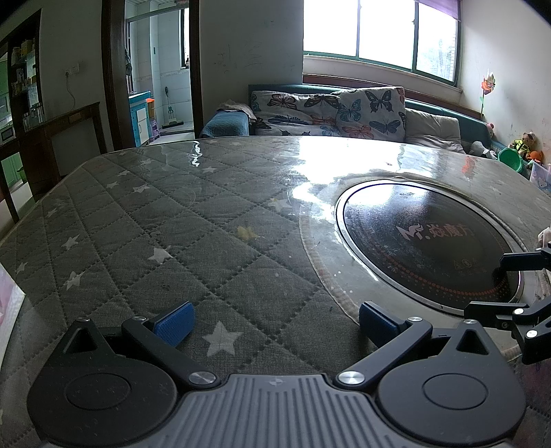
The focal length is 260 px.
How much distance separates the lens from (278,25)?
53.51 inches

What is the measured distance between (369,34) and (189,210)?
287.9 cm

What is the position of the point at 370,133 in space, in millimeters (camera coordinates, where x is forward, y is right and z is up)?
(1589, 649, 775)

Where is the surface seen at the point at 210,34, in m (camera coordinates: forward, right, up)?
(1.354, -0.493, 1.537)

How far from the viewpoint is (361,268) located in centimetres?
19.8

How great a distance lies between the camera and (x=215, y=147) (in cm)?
43.3

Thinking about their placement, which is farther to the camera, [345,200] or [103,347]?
[345,200]

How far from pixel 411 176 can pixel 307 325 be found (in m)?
0.32

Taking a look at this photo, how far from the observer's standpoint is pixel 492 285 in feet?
0.58

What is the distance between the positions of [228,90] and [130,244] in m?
1.85

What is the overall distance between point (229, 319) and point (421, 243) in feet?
0.64

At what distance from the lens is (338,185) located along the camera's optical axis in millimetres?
315

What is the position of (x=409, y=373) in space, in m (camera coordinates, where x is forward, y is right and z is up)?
(0.059, 0.037, -0.037)

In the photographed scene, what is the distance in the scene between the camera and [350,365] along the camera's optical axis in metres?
0.13

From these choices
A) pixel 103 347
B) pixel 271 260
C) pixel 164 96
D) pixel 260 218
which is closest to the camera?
pixel 103 347

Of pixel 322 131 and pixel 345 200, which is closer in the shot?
pixel 345 200

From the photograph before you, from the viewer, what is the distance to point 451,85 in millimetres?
2060

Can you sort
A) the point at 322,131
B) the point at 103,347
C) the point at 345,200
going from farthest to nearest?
the point at 322,131 > the point at 345,200 > the point at 103,347

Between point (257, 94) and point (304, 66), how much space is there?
0.91m

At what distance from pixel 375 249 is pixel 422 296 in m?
0.06

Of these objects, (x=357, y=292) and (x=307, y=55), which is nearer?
(x=357, y=292)

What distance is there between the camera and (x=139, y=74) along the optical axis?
281.4 cm

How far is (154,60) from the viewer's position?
9.196ft
